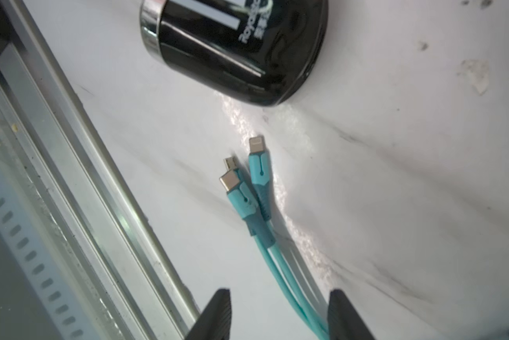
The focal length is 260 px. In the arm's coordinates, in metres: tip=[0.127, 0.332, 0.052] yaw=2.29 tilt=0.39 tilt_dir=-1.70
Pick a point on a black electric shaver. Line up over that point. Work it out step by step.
Black electric shaver: pixel (234, 17)
Where the gripper would land: (302, 251)
Error right in the image ~ -0.019 m
Error up in the image ~ 0.094 m
Image right, in the arm's axes = (cos(yaw), sin(yaw)) = (cos(2.29), sin(2.29)) = (-0.659, 0.752)
Image up, in the arm's axes = (-sin(yaw), cos(yaw)) = (-0.752, -0.659)
Move = error right * image right + error up * image up = -0.019 * (-0.659, 0.752) + 0.094 * (-0.752, -0.659) = (-0.058, -0.076) m
New position = tip + move = (0.127, 0.332) + (-0.058, -0.076) = (0.069, 0.256) m
Length of the move = sqrt((-0.058)**2 + (-0.076)**2) = 0.096 m
Already lined up (within 0.02 m)? 0.096 >= 0.02, so no
